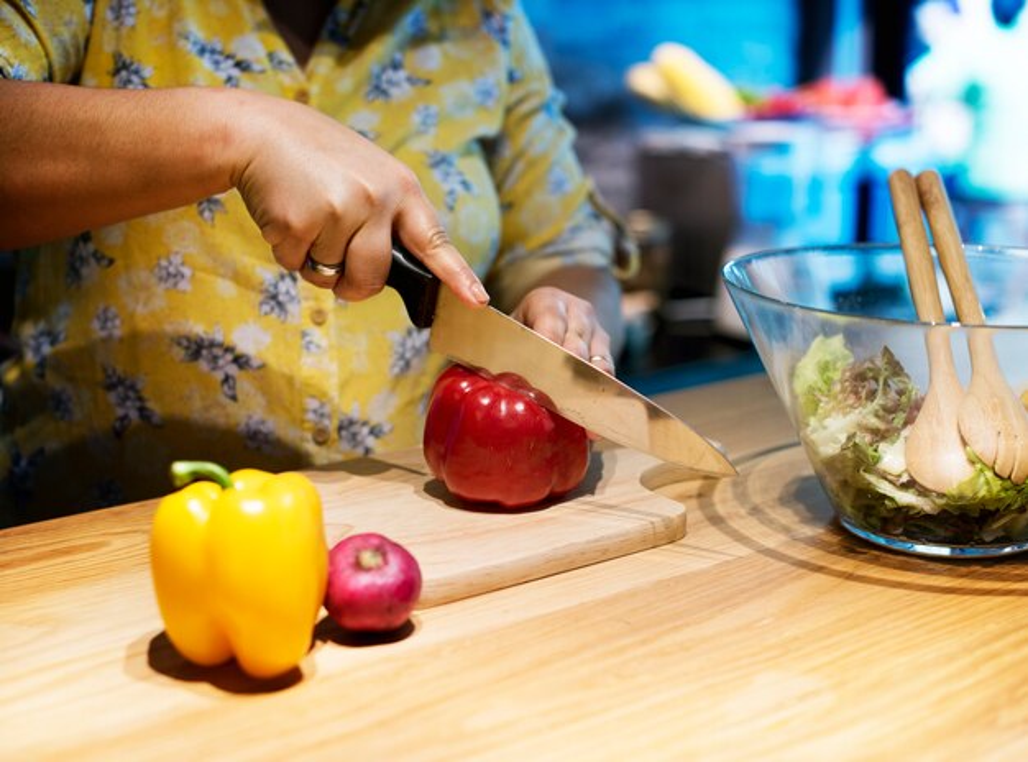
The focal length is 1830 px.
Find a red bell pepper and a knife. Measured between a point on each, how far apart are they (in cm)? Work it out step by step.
Red bell pepper: at (501, 440), depth ≈ 103.7 cm
Knife: at (547, 371), depth ≈ 102.8 cm
Gap in the image plane ≈ 4.7 cm
Depth gap = 103.7 - 102.8 = 0.9 cm
Total distance = √(gap in the image plane² + depth gap²) = √(4.7² + 0.9²) = 4.8 cm
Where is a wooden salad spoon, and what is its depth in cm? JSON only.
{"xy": [945, 383], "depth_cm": 97.9}
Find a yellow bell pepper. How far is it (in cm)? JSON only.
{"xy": [240, 567], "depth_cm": 83.7}
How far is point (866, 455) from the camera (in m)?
0.997
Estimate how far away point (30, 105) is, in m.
1.021
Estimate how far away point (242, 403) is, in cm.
121.4
